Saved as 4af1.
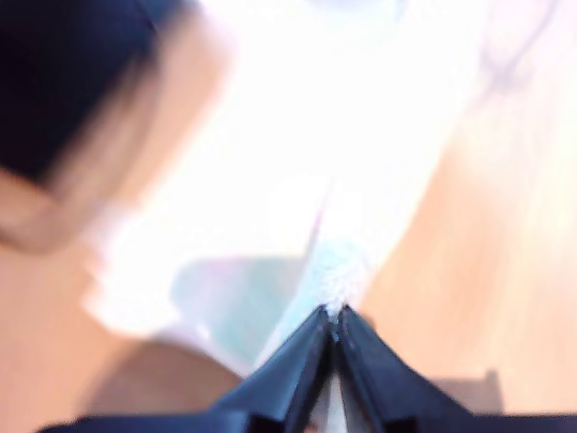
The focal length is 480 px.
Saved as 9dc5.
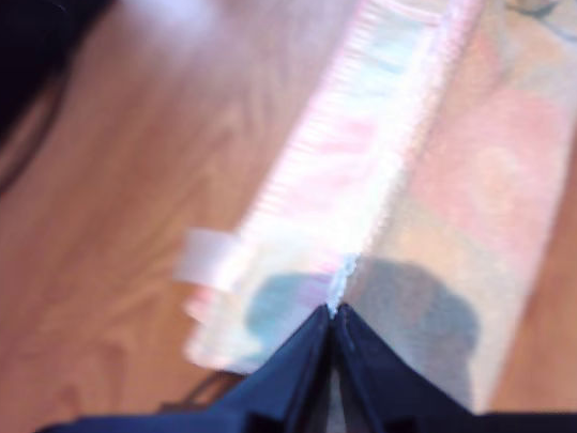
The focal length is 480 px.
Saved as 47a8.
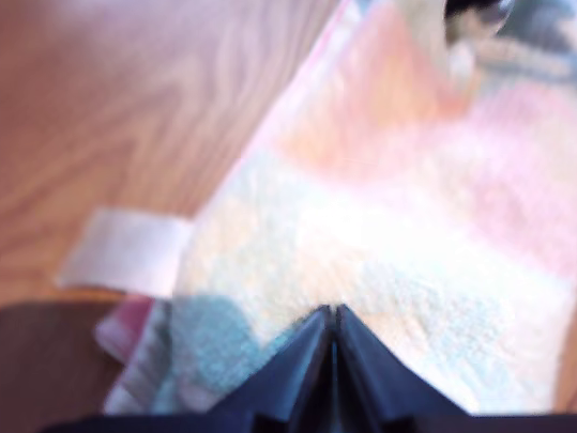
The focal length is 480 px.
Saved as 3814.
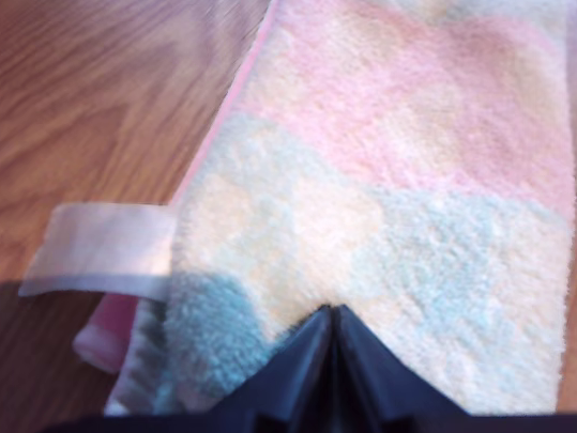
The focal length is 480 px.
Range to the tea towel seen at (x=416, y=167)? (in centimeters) 16.1
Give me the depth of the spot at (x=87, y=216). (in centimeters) 14.1
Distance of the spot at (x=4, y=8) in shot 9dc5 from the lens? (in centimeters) 39.6
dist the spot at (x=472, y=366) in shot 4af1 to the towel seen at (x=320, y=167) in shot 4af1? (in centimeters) 13.1
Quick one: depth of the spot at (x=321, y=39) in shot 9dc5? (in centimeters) 30.3
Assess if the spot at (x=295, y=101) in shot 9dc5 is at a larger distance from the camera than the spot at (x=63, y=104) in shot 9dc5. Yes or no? no
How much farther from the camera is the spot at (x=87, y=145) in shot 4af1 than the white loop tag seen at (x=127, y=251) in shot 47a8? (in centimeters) 15.6
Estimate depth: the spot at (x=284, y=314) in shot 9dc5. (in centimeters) 23.8
